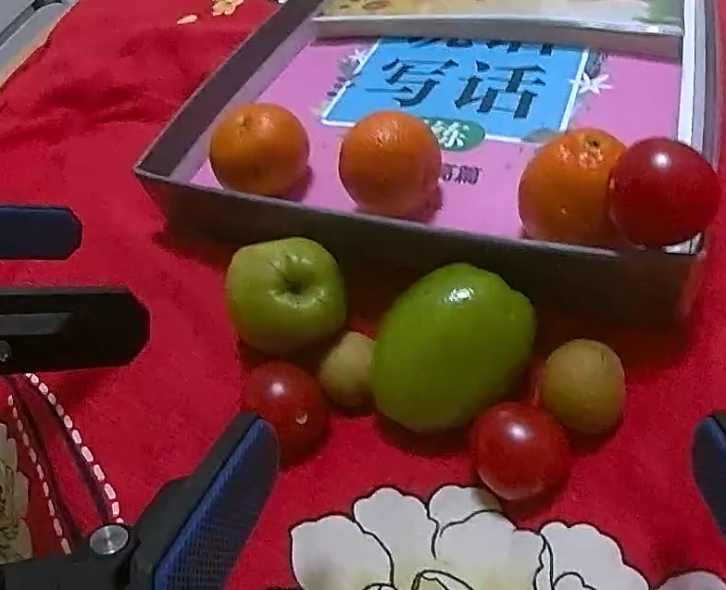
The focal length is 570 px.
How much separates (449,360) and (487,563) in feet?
0.191

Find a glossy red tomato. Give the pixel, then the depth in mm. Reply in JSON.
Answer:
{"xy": [663, 191], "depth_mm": 126}

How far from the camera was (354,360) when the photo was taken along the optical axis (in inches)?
7.08

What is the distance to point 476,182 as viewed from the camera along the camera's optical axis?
0.693 ft

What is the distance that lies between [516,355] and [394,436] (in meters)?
0.047

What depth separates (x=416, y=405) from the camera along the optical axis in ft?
0.523

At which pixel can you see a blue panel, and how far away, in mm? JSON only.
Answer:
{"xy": [495, 95], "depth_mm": 237}

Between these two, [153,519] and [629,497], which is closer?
[153,519]

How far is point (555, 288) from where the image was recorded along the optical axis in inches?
6.43

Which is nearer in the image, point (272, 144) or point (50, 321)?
point (50, 321)

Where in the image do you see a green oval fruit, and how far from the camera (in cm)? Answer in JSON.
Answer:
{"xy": [450, 344], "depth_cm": 15.4}

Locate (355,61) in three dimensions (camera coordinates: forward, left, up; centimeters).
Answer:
(28.5, 0.8, 12.3)

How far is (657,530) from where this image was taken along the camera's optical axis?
127 millimetres

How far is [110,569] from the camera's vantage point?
0.238ft

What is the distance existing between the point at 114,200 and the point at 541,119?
0.213 m

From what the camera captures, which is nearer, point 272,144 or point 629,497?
point 629,497

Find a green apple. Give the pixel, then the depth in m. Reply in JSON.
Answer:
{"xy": [284, 294], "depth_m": 0.175}

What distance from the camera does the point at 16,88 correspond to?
0.427m

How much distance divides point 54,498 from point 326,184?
0.568 feet

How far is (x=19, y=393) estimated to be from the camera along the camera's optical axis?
0.228 m

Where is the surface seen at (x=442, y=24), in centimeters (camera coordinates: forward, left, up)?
(27.1, -3.7, 14.1)
